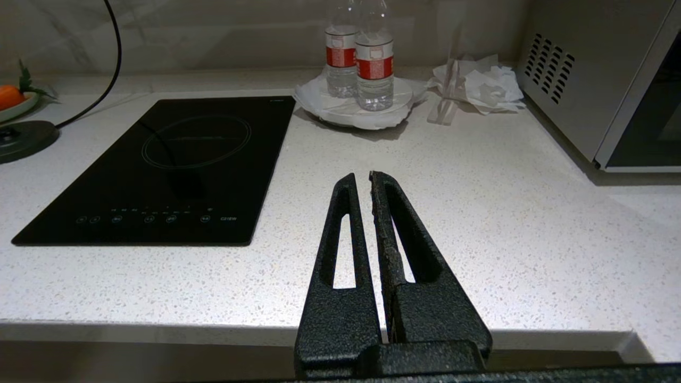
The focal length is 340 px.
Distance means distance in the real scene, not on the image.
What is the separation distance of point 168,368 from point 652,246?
584 millimetres

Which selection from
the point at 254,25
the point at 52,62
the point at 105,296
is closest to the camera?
the point at 105,296

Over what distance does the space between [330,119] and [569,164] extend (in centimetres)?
38.9

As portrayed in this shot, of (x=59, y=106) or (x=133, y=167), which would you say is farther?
(x=59, y=106)

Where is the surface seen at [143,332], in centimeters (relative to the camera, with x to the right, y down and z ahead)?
(-20.3, 14.3, 35.0)

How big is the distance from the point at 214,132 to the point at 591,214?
60.3 cm

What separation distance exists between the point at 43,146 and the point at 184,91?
0.287 meters

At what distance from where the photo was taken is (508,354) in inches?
13.71

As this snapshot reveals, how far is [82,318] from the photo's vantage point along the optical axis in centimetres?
34.8

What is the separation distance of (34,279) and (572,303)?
1.929 ft

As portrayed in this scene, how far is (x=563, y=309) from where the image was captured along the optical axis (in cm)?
33.5

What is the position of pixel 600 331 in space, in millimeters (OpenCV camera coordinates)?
(244, 129, 318)

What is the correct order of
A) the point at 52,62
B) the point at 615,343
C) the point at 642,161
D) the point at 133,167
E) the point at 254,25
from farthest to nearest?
the point at 52,62
the point at 254,25
the point at 133,167
the point at 642,161
the point at 615,343

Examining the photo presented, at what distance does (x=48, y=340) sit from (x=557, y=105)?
2.512ft

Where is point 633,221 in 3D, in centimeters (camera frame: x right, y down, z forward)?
(36.7, 3.4, 42.2)

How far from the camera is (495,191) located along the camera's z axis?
1.566ft

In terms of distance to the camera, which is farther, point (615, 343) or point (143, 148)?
point (143, 148)

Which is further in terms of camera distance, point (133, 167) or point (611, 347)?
point (133, 167)

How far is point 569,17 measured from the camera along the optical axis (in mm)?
528

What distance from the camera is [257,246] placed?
0.415 meters

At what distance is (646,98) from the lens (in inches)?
15.67

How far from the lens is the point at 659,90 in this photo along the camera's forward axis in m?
0.391

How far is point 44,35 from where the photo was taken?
2.453 ft
